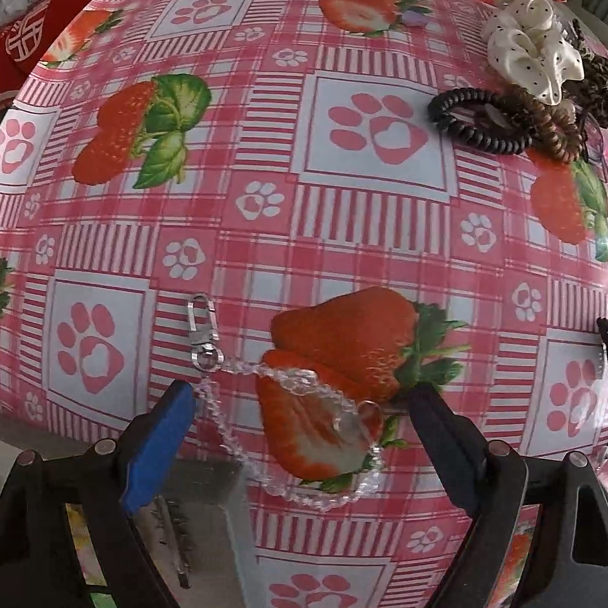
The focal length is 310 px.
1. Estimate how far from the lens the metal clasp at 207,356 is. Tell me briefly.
Looking through the camera, the metal clasp at 207,356 is about 12.2 cm away.
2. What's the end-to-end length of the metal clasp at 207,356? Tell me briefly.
The longest side of the metal clasp at 207,356 is approximately 3.3 cm.
